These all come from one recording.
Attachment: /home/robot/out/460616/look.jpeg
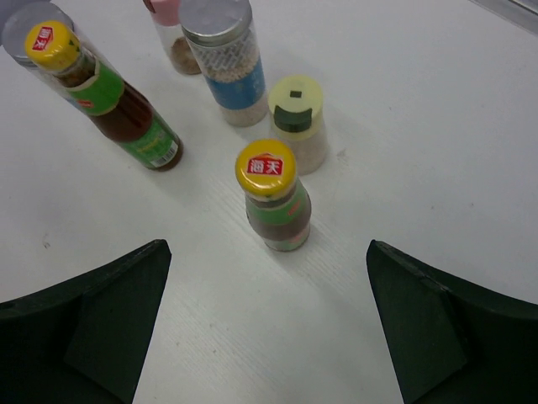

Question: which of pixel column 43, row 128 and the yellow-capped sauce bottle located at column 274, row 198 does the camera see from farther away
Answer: pixel column 43, row 128

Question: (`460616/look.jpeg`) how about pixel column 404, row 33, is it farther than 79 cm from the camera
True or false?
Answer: false

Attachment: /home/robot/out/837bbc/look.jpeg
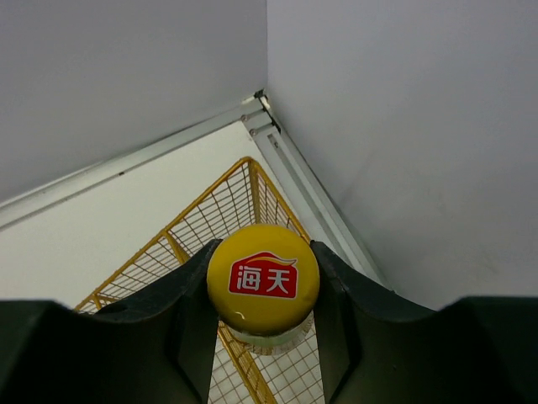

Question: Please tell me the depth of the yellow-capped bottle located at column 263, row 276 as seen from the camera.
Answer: 9.7 cm

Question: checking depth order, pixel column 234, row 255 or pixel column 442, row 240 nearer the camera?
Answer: pixel column 234, row 255

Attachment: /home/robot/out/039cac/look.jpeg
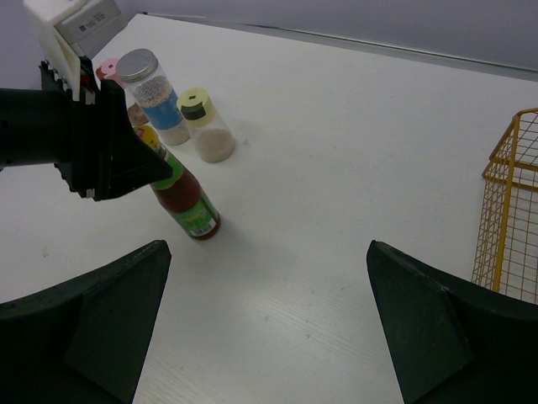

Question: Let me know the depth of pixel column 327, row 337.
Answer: 36.8 cm

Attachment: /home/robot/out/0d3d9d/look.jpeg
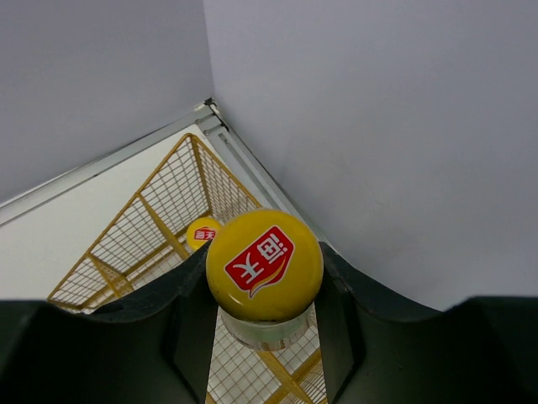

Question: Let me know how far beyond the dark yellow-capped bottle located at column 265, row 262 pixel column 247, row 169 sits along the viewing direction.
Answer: 49.6 cm

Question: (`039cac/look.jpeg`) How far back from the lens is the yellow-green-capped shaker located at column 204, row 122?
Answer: 46.1 cm

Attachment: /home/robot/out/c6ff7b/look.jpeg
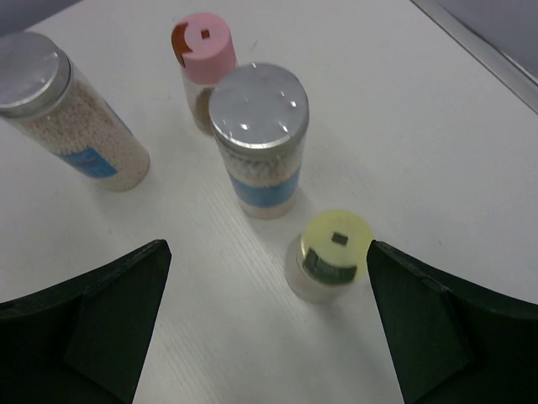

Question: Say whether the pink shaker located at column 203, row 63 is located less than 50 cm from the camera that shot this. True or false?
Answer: true

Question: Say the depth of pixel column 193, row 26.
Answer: 25.7 cm

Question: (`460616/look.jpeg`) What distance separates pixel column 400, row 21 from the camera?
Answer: 40.2 cm

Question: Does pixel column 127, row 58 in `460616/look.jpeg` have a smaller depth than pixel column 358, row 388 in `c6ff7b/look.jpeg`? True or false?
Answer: false

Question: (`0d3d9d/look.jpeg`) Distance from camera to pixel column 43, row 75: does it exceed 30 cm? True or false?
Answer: true

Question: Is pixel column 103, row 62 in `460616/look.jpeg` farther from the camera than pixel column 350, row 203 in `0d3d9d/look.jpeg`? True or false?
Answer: false

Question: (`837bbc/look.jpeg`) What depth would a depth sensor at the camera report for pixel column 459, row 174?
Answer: 25.3 cm

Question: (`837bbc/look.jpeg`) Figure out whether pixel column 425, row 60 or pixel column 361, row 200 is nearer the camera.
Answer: pixel column 425, row 60

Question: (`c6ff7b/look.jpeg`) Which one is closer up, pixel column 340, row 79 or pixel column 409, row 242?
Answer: pixel column 409, row 242

